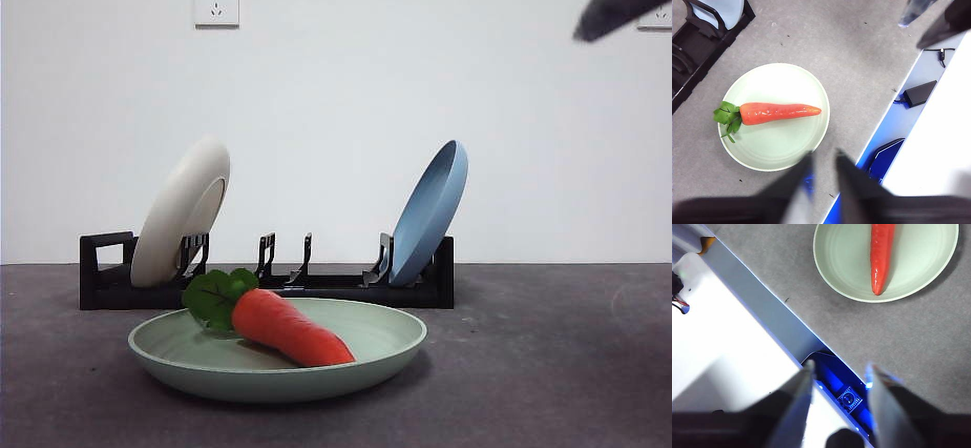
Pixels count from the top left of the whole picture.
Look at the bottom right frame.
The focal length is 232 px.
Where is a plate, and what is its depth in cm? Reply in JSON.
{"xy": [914, 256], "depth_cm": 32.3}
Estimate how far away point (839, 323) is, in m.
0.334
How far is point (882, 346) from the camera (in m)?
0.310
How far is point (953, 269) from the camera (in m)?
0.308
